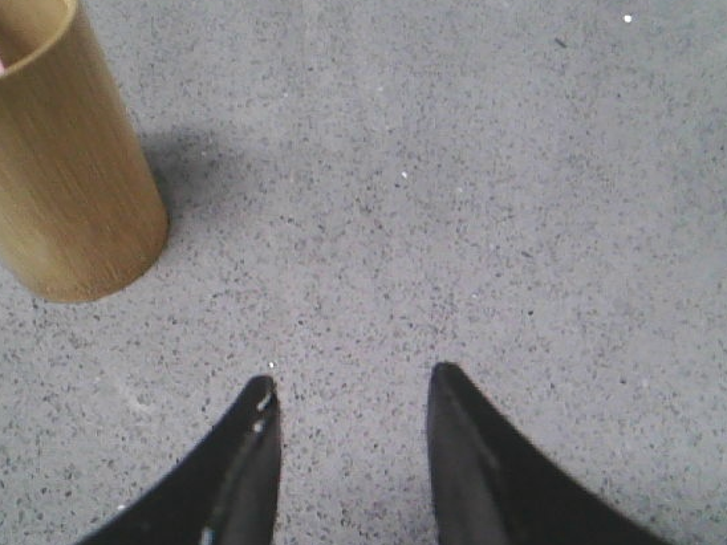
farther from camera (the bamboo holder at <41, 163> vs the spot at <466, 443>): the bamboo holder at <41, 163>
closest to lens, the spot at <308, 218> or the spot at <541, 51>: the spot at <308, 218>
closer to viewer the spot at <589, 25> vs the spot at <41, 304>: the spot at <41, 304>
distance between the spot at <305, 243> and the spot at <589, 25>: 0.255 meters
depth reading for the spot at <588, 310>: 0.309 meters
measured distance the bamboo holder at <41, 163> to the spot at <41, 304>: 0.097 meters
